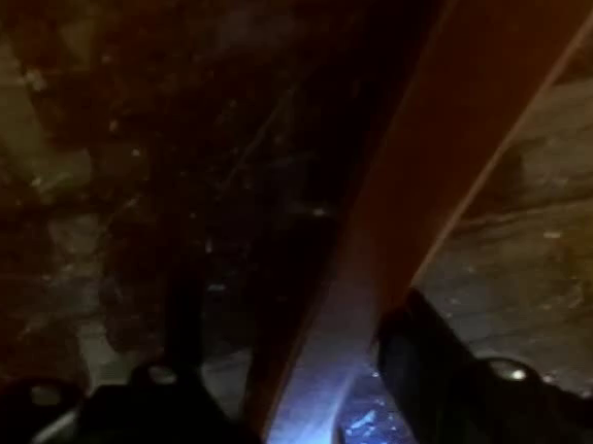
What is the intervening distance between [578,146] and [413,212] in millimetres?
34

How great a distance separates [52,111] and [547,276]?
118mm

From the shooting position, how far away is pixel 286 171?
0.14m

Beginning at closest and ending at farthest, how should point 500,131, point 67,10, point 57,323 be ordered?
point 67,10, point 500,131, point 57,323

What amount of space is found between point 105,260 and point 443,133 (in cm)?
7.0

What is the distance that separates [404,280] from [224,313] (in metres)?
0.04

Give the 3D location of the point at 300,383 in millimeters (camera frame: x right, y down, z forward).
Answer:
(1, 38, 179)

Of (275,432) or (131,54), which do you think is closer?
(131,54)

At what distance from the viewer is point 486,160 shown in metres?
0.14

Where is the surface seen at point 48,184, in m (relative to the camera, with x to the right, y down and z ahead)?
(-0.046, -0.007, 0.136)

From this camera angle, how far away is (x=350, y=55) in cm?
12.8

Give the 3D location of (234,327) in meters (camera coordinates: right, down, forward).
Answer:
(-0.015, 0.025, 0.178)

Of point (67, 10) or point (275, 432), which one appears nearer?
point (67, 10)

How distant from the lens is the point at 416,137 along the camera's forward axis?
0.447 ft

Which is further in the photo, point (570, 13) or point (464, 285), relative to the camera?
point (464, 285)

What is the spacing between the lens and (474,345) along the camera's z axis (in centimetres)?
20.1

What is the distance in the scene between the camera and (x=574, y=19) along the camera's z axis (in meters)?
0.13

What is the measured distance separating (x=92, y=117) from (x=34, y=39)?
1.8cm

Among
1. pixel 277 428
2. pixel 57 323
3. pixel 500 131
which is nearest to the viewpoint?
pixel 500 131

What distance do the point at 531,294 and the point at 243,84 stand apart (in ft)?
0.31

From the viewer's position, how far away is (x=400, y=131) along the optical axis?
0.443ft

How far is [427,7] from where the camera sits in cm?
12.5

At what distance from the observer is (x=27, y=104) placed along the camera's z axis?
122 millimetres
